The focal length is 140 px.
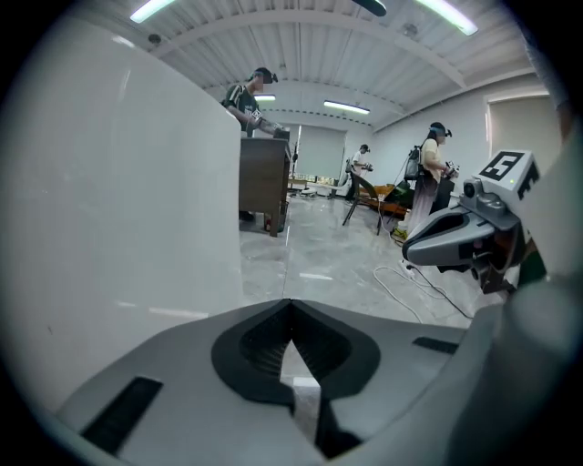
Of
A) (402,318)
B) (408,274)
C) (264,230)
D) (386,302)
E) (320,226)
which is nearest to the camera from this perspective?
(402,318)

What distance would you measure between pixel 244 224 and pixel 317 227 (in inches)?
30.85

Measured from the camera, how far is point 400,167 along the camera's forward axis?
2875mm

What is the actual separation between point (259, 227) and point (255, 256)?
1.646 ft

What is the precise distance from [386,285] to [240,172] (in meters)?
1.256

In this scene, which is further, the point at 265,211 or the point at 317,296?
the point at 265,211

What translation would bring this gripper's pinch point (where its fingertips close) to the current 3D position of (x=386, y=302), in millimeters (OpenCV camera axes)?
(490, 300, 465)

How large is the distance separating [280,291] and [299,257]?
337mm

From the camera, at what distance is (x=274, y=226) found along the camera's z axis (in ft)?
3.669

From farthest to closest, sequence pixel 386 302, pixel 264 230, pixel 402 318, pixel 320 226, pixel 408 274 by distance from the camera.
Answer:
pixel 320 226 > pixel 264 230 > pixel 408 274 > pixel 386 302 > pixel 402 318

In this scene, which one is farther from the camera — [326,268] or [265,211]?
[265,211]

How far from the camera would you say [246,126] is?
1.067 m

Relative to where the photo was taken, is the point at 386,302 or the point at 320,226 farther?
the point at 320,226

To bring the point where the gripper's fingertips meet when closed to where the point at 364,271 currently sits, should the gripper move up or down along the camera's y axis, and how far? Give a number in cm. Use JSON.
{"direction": "down", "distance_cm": 19.5}

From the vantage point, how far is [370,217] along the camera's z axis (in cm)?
239.7

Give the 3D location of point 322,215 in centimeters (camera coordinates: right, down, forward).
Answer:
(50.3, -28.8, 207.5)

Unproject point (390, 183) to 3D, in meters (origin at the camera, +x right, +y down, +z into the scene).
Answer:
(2.906, -1.458, 3.312)

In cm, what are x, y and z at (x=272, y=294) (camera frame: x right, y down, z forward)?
(-7.5, 27.7, 59.5)

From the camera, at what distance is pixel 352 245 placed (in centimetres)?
118.4

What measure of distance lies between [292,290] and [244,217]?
1.127 metres

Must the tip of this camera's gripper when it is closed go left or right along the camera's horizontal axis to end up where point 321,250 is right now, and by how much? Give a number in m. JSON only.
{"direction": "right", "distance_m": 0.234}

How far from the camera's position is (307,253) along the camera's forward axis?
968 mm

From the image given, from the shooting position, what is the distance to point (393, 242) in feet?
4.464

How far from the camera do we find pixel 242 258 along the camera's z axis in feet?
2.713

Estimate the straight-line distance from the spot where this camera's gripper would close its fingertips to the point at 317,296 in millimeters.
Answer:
571

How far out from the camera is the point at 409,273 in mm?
775

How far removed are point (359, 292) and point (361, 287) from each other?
0.052m
